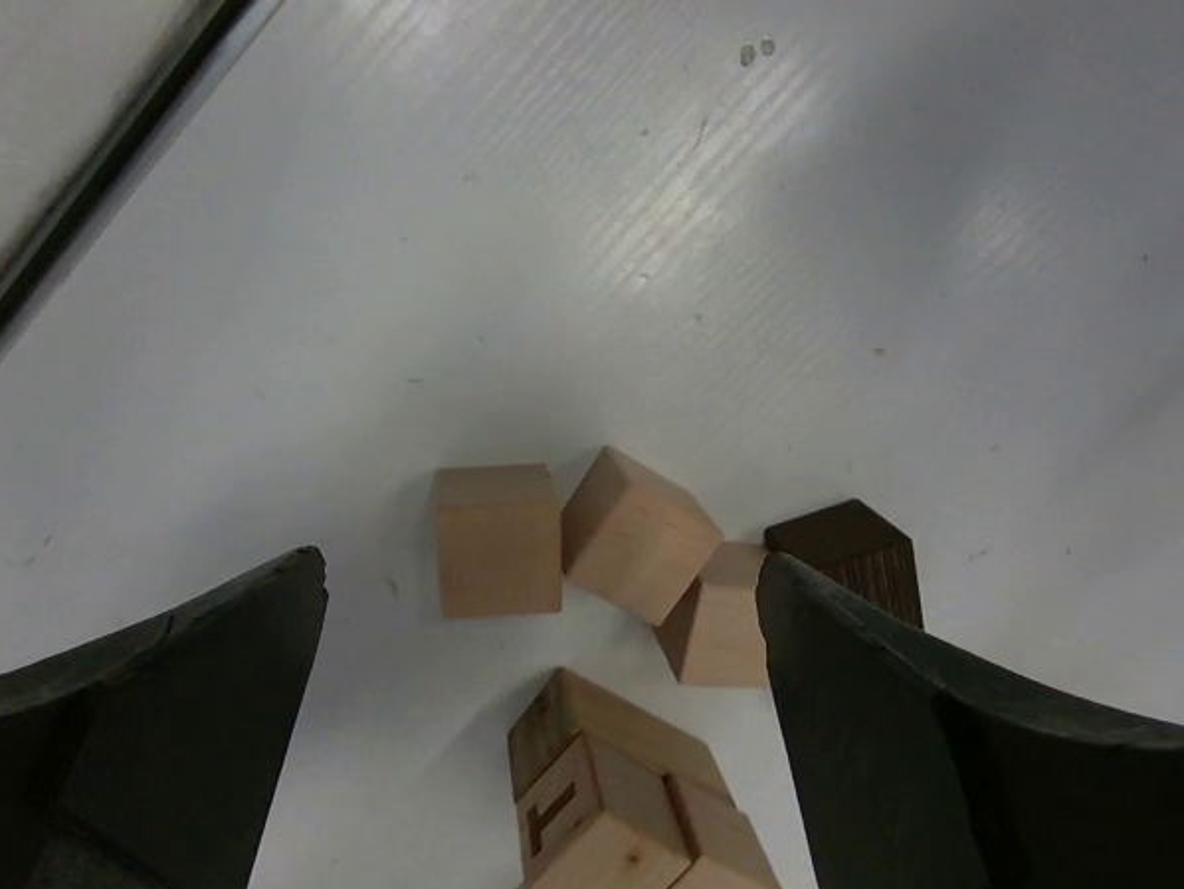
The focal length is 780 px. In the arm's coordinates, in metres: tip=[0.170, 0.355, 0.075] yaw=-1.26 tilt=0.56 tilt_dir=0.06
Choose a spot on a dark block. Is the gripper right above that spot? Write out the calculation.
Dark block: pixel (848, 557)
Where the gripper would land: (520, 491)
Offset right in the image ≈ 0.085 m
Offset up in the image ≈ -0.023 m
Image right, in the arm's axes = (cos(yaw), sin(yaw)) = (cos(-1.26), sin(-1.26)) = (0.306, -0.952)
Image up, in the arm's axes = (-sin(yaw), cos(yaw)) = (0.952, 0.306)
Move = offset right × image right + offset up × image up = 0.085 × (0.306, -0.952) + (-0.023) × (0.952, 0.306) = (0.004, -0.088) m
New position = tip + move = (0.170, 0.355) + (0.004, -0.088) = (0.174, 0.267) m
Length of the move = √(0.004² + (-0.088)²) = 0.088 m
Lined up (within 0.02 m)? 0.088 ≥ 0.02, so no
